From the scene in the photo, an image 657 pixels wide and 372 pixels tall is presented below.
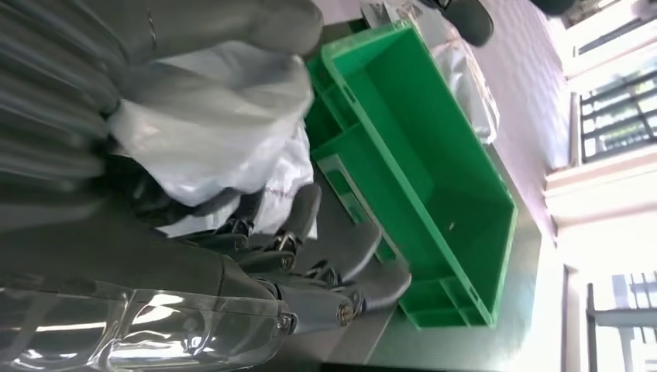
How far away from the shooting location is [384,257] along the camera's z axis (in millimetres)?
433

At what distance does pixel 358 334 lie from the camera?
14.75 inches

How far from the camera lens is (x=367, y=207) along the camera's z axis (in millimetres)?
408

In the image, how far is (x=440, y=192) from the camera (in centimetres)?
60.8
